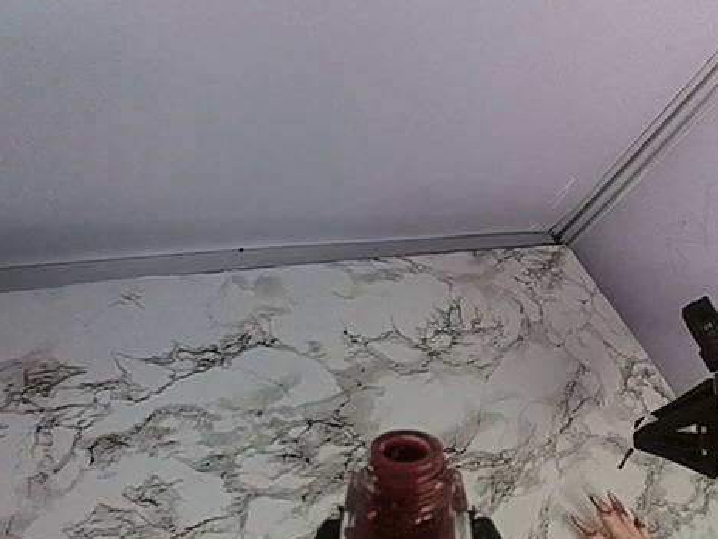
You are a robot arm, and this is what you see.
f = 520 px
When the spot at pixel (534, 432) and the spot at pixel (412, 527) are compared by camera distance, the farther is the spot at pixel (534, 432).
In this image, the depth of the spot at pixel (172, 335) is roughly 33.8 centimetres.
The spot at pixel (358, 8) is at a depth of 30.8 centimetres.
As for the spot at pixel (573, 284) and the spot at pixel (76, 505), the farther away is the spot at pixel (573, 284).
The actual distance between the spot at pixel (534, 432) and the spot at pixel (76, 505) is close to 37.5 centimetres.
